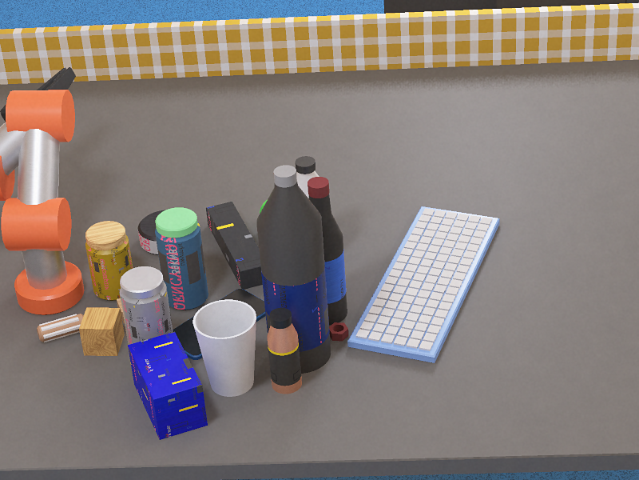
- Judging from the image, how far is the nut @ x=339, y=331 from the screwdriver @ x=59, y=328 (centimeters)? Round it.
= 41
- More than 360 centimeters between the camera and the box @ x=168, y=386? Return a boolean.
= False
- Estimate how far from the lens the point at x=295, y=289 is. Give it in centimeters. Round it.
= 205
- How much is the distance from the jar @ x=181, y=258 to the box @ x=168, y=386 (centimeters)? Round it.
= 26
